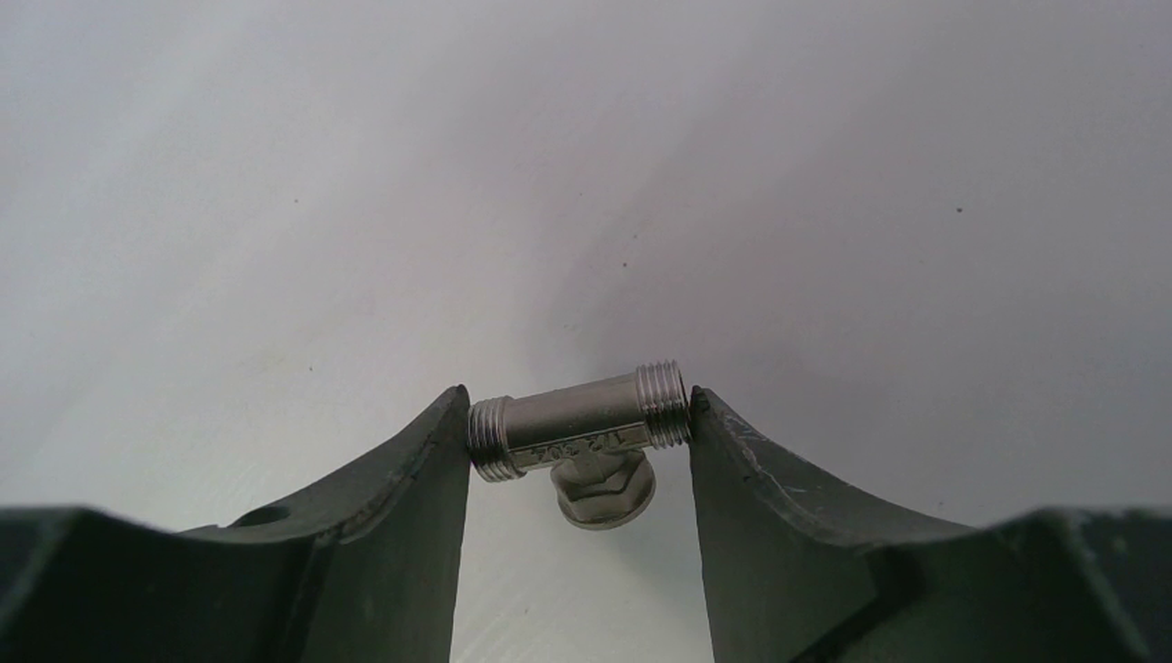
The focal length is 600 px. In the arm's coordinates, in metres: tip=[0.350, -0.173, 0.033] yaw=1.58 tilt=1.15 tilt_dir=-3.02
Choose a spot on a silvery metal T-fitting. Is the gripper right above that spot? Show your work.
Silvery metal T-fitting: at (579, 428)
Where the gripper would land: (582, 404)
Gap right in the image ≈ 0.003 m
Gap up in the image ≈ -0.008 m
Image right, in the arm's axes = (cos(yaw), sin(yaw)) = (cos(1.58), sin(1.58)) = (-0.009, 1.000)
Image up, in the arm's axes = (-sin(yaw), cos(yaw)) = (-1.000, -0.009)
Move = gap right × image right + gap up × image up = 0.003 × (-0.009, 1.000) + (-0.008) × (-1.000, -0.009) = (0.008, 0.003) m
Goal = tip + move = (0.350, -0.173) + (0.008, 0.003) = (0.358, -0.170) m
Length of the move = √(0.008² + 0.003²) = 0.009 m
Lined up (within 0.02 m)? 0.009 < 0.02, so yes
